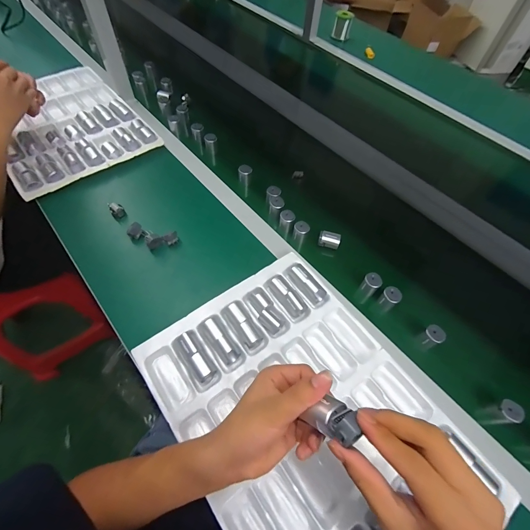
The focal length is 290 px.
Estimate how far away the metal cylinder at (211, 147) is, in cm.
72.1
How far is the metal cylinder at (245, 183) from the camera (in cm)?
67.0
